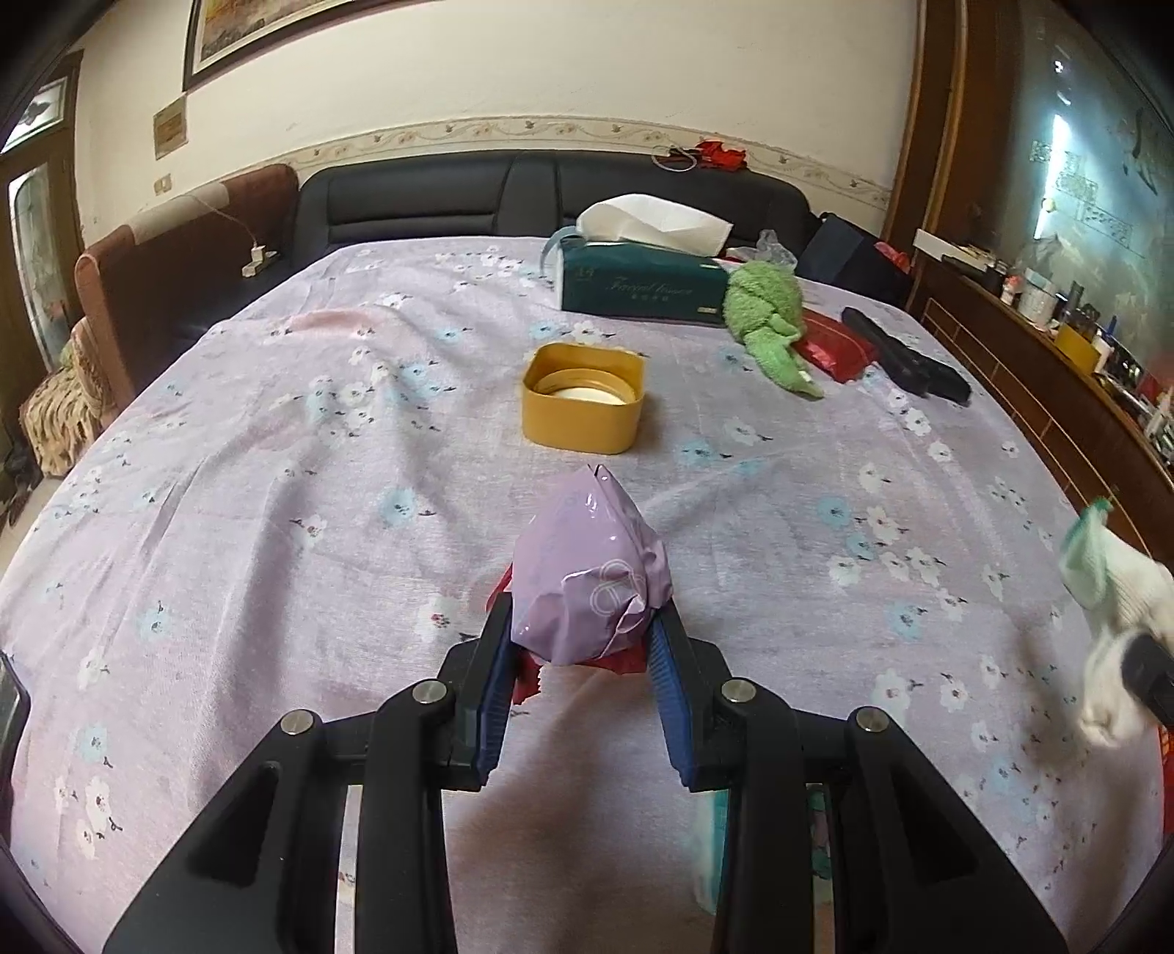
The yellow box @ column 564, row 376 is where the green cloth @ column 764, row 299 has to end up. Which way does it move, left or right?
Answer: left
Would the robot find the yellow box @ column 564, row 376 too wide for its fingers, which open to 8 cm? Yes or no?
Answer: No
